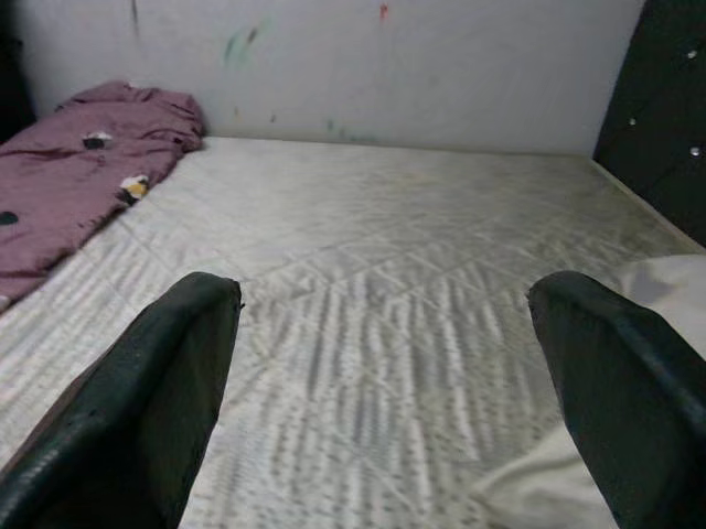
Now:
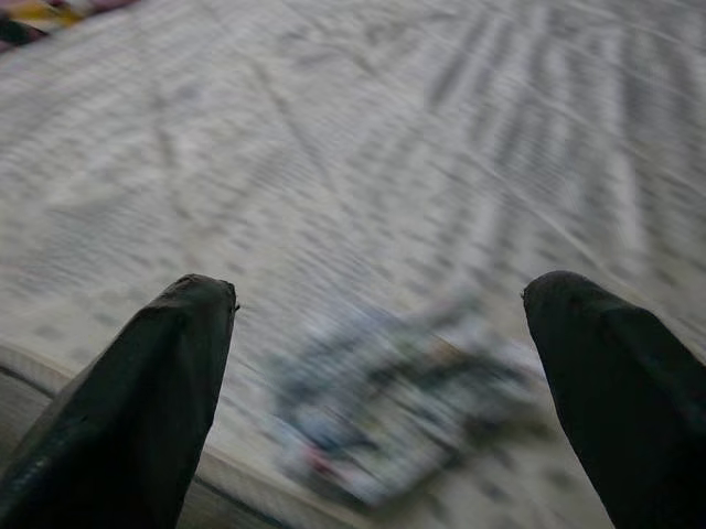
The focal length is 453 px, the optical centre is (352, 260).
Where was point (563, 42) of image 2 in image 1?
[376, 316]
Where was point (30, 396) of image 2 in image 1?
out of view
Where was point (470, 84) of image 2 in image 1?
[329, 367]
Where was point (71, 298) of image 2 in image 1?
out of view
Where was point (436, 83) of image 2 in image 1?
[308, 368]
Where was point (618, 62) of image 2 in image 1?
[408, 334]
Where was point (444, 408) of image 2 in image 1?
out of view
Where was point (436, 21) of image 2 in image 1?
[296, 298]
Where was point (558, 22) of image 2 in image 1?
[372, 292]
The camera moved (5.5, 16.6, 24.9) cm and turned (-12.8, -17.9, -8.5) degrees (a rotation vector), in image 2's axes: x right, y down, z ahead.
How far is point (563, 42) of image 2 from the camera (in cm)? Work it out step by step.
In image 1: (376, 316)
Lens distortion: small
Without the rotation = (376, 316) rotated by (12.8, 17.9, 8.5) degrees = (523, 228)
Parallax in y = 228 - 42 = 186 px
Pixels from centre = 228 - 260 = -32 px
Depth = (focal length · move down - pixels from centre · move ahead) / parallax = (453 · 16.6 - (-32) · 24.9) / 186 = (7519.8 - (-796.8)) / 186 = 8316.6 / 186 = 44.7 cm
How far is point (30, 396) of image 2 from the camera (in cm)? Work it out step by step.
In image 1: out of view, so can't triangulate
Depth by eye ≈ 20.0 cm
